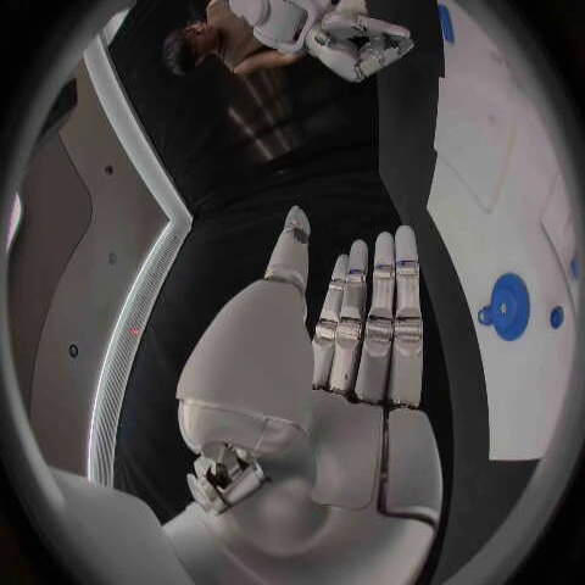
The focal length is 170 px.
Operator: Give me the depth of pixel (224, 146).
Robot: 1013mm.
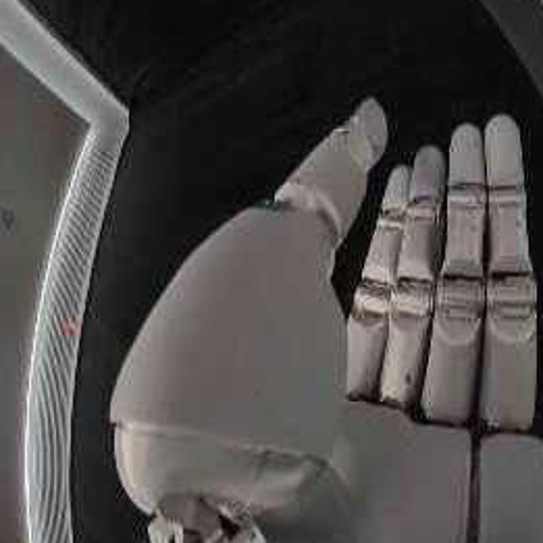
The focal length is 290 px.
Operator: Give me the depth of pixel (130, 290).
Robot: 1238mm.
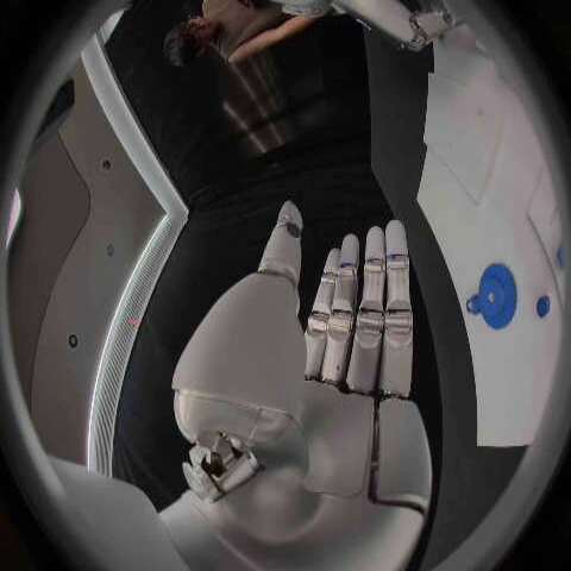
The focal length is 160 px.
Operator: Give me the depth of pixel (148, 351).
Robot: 1024mm.
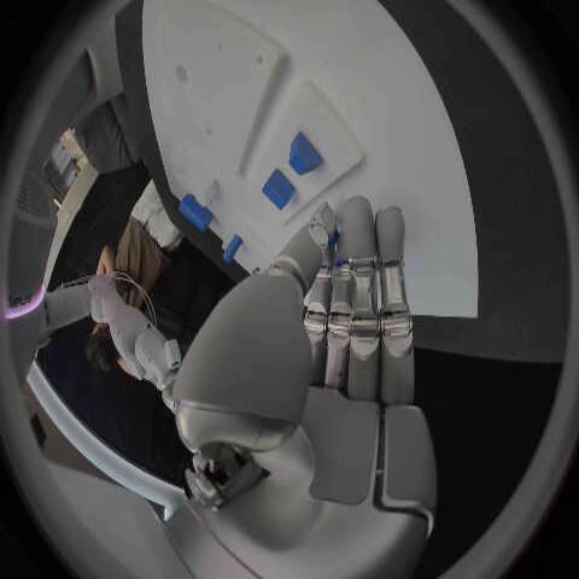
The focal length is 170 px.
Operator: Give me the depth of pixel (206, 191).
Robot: 190mm.
